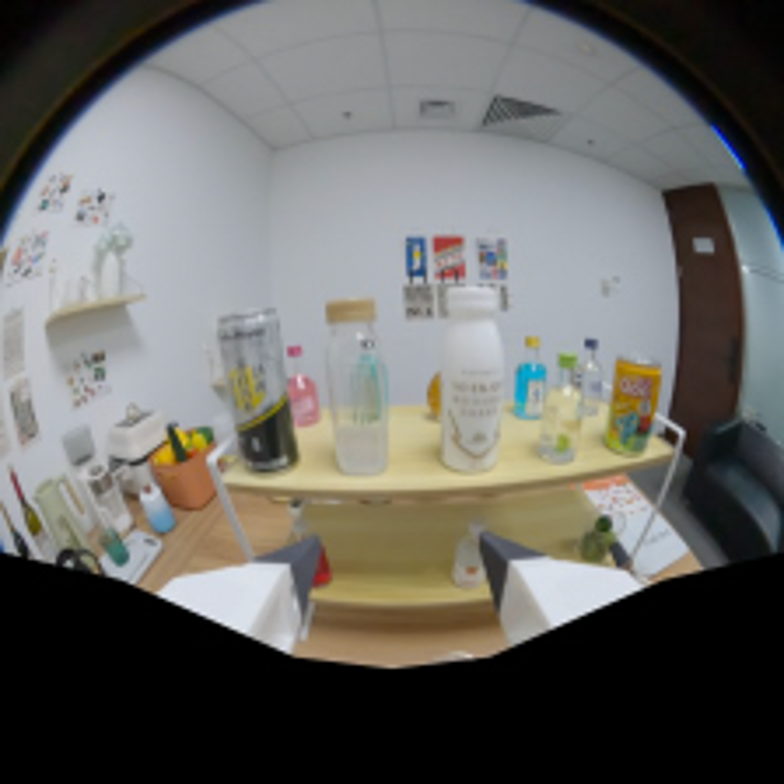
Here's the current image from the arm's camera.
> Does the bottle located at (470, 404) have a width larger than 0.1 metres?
no
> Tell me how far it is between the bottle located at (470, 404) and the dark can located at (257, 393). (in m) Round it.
0.17 metres
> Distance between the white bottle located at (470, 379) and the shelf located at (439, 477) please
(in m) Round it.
0.09 metres
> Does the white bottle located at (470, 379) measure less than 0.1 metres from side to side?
yes
